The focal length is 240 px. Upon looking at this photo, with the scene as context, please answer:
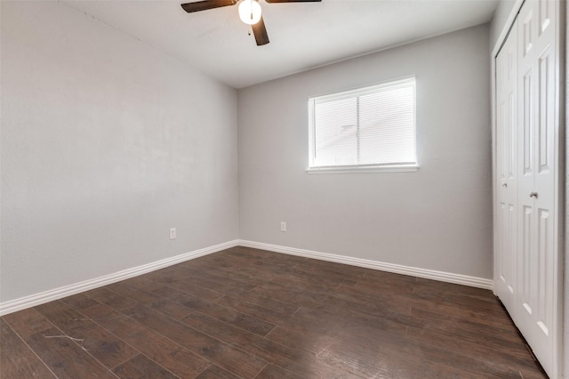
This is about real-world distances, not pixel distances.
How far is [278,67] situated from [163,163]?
6.11ft

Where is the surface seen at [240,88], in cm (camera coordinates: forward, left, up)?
(373, 69, 158)

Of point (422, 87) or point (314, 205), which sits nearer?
point (422, 87)

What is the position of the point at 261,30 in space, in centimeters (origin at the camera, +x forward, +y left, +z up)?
(192, 18, 128)

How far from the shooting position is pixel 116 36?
7.69ft

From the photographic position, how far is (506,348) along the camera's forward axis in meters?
1.35

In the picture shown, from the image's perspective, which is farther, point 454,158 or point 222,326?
point 454,158

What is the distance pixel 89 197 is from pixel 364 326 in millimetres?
2517

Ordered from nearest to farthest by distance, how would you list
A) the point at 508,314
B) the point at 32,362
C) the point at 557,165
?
the point at 557,165
the point at 32,362
the point at 508,314

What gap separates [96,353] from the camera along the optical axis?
4.33 ft

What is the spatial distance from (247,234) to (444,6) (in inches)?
134

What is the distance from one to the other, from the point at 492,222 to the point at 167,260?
3.35m

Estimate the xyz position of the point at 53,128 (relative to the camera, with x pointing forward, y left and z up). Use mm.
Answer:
(1967, 1909, 504)

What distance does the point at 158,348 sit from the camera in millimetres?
1358

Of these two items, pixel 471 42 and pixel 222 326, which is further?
pixel 471 42

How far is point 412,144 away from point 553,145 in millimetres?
1436

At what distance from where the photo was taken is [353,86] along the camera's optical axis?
9.17 feet

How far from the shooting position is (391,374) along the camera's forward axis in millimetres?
1168

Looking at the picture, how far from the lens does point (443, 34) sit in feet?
7.62

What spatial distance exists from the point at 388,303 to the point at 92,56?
3.36m

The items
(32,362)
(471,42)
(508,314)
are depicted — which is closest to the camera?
(32,362)

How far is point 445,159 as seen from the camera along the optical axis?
7.61ft

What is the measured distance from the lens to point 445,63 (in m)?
2.31
